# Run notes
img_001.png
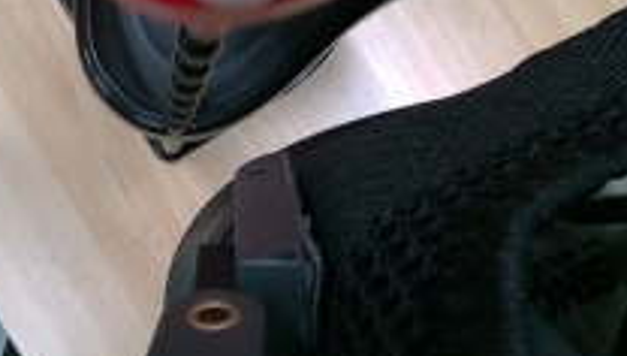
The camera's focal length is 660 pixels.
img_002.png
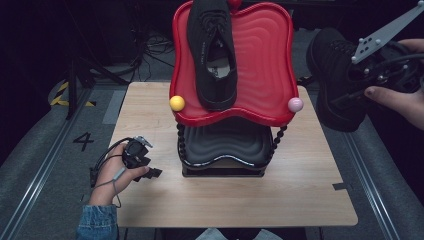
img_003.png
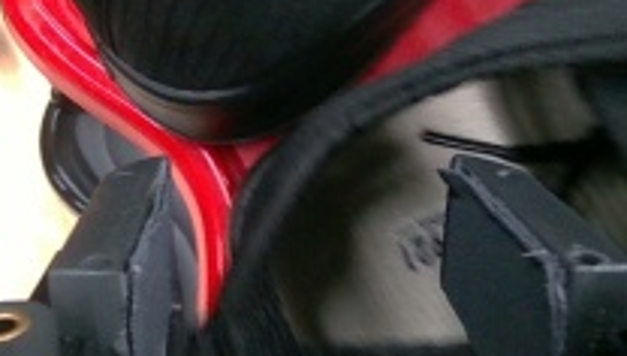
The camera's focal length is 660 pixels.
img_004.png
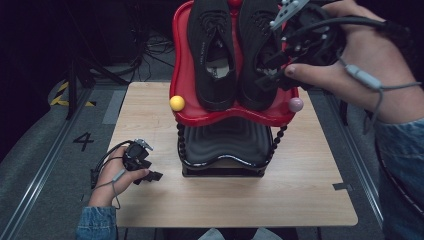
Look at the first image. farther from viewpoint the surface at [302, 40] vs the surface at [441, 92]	the surface at [441, 92]
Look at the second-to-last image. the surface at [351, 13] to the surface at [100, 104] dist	0.101 m
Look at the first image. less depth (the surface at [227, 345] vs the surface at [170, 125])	the surface at [227, 345]
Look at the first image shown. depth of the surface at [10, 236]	0.438 m
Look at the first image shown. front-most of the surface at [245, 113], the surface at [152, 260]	the surface at [245, 113]
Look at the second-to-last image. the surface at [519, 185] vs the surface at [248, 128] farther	the surface at [248, 128]
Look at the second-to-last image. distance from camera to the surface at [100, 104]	0.213 m
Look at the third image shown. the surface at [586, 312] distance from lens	0.074 m
